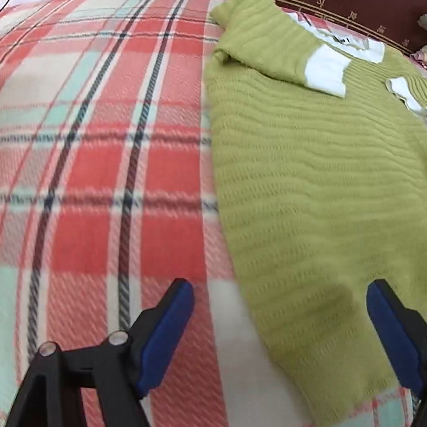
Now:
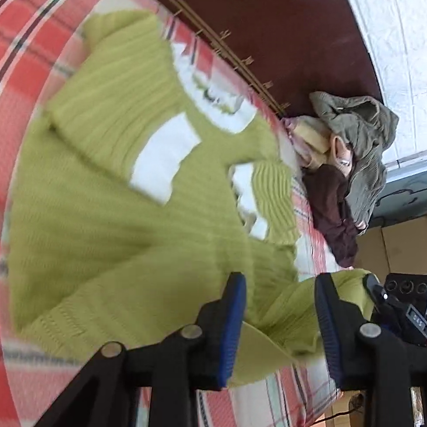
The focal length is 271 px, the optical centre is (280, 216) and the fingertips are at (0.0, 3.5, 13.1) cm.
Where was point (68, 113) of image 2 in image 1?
[235, 44]
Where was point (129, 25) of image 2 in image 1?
out of view
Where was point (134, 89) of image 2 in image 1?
[277, 31]
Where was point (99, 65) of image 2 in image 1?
[241, 21]
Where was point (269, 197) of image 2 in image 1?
out of view
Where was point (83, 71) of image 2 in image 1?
[230, 28]
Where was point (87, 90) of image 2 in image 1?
[242, 33]
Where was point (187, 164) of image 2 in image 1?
[348, 77]
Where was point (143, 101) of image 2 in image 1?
[290, 38]
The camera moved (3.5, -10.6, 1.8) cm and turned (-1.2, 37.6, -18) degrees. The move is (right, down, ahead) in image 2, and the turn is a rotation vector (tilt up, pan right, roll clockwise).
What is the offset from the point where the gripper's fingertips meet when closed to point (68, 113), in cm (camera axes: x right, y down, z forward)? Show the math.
Match in image 1: (235, 44)
Lens distortion: significant, but it mostly cancels in the depth
Corrected for the turn = (235, 44) rotated by (1.2, -37.6, 18) degrees = (85, -64)
Parallax in y = -64 - 113 = -177 px
Pixels from centre = -64 - 216 = -280 px
Depth = (focal length · move down - pixels from centre · move ahead) / parallax = (271 · (-10.6) - (-280) · 1.8) / (-177) = (-2872.6 - (-504)) / (-177) = -2368.6 / (-177) = 13.4 cm
Right of the camera ≈ -14.7 cm
Down from the camera ≈ -7.2 cm
From the fingertips = (right, down, depth) - fingertips = (-14.7, -7.2, 13.4) - (0.0, 3.5, 13.1) = (-14.7, -10.7, 0.3) cm
Is that point where the fingertips would close? no
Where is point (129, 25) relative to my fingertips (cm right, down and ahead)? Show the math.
Match in image 1: out of view, so can't triangulate
Depth by eye ≈ 15.7 cm
Right of the camera ≈ -12.6 cm
Down from the camera ≈ -16.0 cm
From the fingertips = (right, down, depth) - fingertips = (-12.6, -16.0, 15.7) - (0.0, 3.5, 13.1) = (-12.6, -19.5, 2.6) cm
Is that point where the fingertips would close? no
